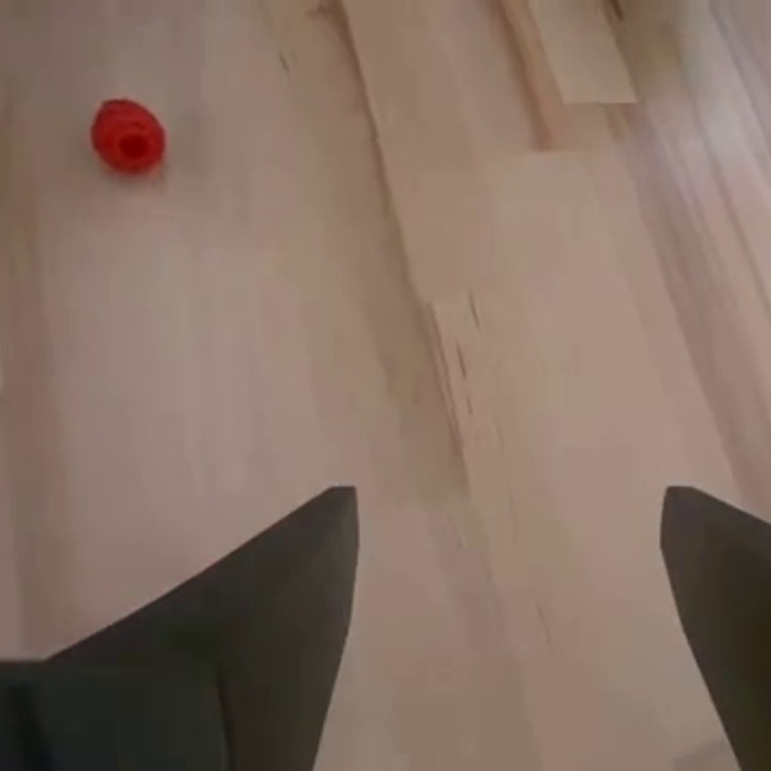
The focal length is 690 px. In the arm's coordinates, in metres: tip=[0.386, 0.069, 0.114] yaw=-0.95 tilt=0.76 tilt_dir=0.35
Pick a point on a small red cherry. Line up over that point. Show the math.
Small red cherry: at (125, 131)
Going straight down, the gripper lands at: (390, 582)
Gap right in the picture: about -0.100 m
Gap up in the picture: about 0.140 m
Picture right, in the arm's axes = (cos(yaw), sin(yaw)) = (cos(-0.95), sin(-0.95)) = (0.582, -0.813)
Picture up, in the arm's axes = (-sin(yaw), cos(yaw)) = (0.813, 0.582)
Move = gap right * picture right + gap up * picture up = -0.100 * (0.582, -0.813) + 0.140 * (0.813, 0.582) = (0.056, 0.163) m
Target = tip + move = (0.386, 0.069) + (0.056, 0.163) = (0.442, 0.232) m
Length of the move = sqrt(0.056^2 + 0.163^2) = 0.172 m
Lined up before the move (within 0.02 m)? 0.172 >= 0.02, so no
